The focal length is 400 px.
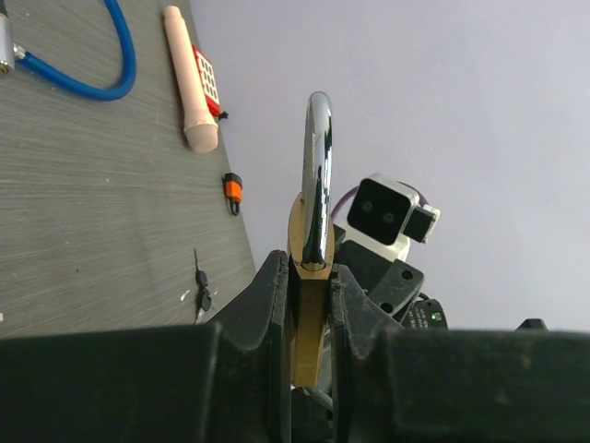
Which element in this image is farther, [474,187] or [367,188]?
[474,187]

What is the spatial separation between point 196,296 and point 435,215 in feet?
1.139

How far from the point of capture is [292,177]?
0.795m

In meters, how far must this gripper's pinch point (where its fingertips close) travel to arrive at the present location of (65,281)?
0.261

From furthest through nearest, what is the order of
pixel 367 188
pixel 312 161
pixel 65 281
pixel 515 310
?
pixel 515 310 > pixel 65 281 > pixel 367 188 > pixel 312 161

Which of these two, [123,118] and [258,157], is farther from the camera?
[258,157]

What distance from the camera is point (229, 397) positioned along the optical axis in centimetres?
4.3

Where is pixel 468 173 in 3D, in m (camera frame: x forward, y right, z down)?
(0.732, 0.330, -0.090)

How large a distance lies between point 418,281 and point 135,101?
0.413 metres

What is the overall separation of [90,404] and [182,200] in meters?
0.538

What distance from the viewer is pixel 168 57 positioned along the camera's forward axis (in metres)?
0.622

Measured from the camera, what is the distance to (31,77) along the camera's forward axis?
34.6 cm

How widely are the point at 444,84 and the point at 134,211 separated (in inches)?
23.50

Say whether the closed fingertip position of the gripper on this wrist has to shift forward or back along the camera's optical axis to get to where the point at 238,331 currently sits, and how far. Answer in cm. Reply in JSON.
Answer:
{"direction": "back", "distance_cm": 6.6}

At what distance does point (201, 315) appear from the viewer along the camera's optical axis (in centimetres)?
51.8

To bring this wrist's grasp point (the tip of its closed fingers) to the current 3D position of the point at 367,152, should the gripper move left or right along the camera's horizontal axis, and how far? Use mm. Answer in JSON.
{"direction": "right", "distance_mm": 133}

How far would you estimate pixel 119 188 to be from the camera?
425 mm

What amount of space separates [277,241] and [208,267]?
9.68 inches

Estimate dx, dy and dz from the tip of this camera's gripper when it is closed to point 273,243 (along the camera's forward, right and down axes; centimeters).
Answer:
(65.9, -5.0, 2.5)

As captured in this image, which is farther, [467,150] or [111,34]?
[467,150]

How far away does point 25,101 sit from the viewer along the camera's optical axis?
0.335m

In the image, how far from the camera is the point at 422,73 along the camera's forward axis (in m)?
0.741

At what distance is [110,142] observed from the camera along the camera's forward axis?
0.429 m

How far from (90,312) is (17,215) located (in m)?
0.095

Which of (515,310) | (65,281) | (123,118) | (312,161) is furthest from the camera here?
(515,310)

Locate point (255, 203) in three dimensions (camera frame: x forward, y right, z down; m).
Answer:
(0.811, -0.077, -0.036)

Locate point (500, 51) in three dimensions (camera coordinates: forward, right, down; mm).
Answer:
(713, 383, -318)
